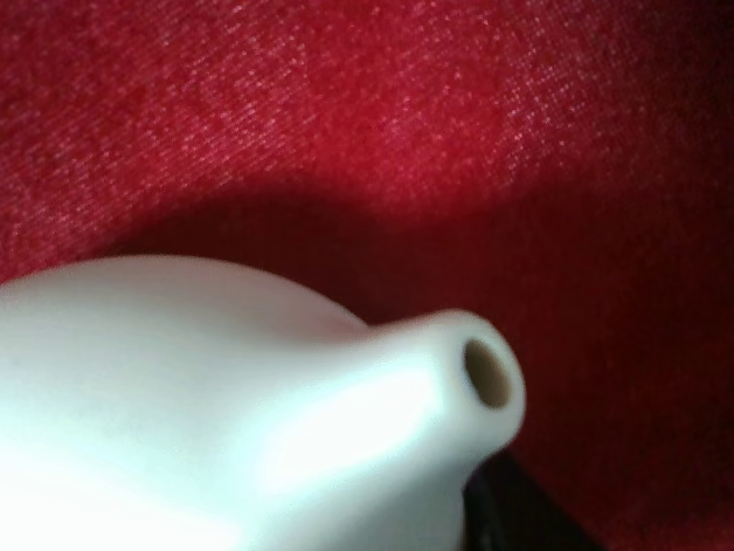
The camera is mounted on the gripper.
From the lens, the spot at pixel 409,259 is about 121 mm away.
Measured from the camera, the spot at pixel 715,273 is 124 mm away.
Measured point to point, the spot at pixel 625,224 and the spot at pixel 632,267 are 8 mm apart.
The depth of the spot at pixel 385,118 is 114 mm.
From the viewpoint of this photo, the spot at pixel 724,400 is 131 mm away.
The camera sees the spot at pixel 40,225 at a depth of 117 mm.
